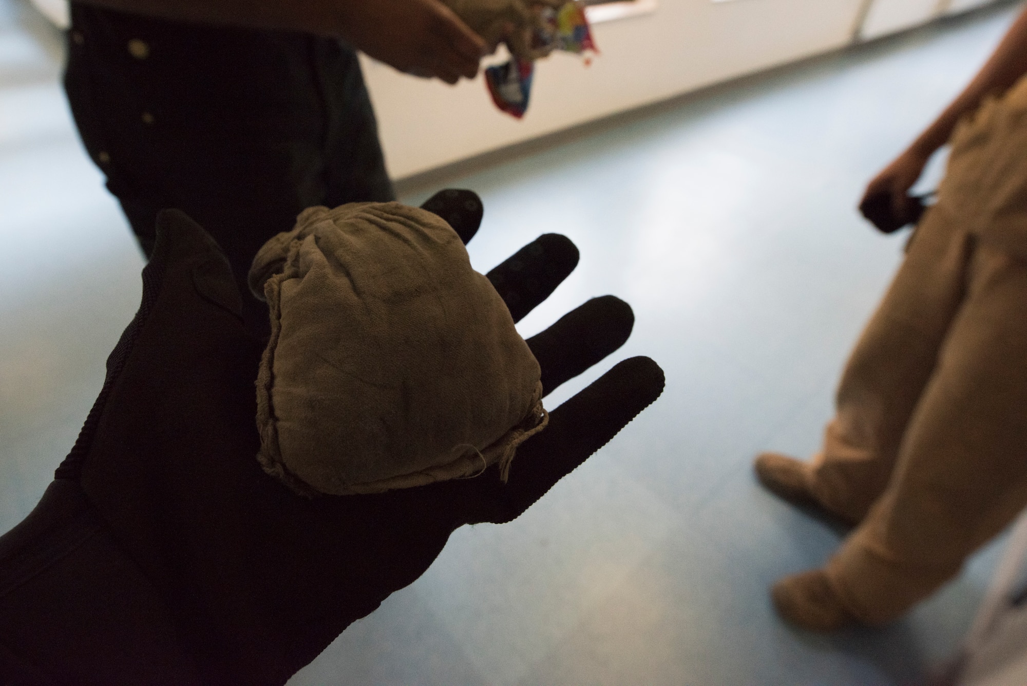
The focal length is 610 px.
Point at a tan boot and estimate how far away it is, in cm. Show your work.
Location: (794, 485)
Edges: (758, 455), (851, 526)
Span in the image = sqrt((851 - 758)^2 + (526 - 455)^2) = 117 px
Real span: about 28.0 cm
Depth = focal length * real span / span in the image = 610 * 28.0 / 117 = 146.0 cm
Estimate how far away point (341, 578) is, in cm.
71.1
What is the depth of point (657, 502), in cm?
140.0
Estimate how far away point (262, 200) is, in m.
0.95
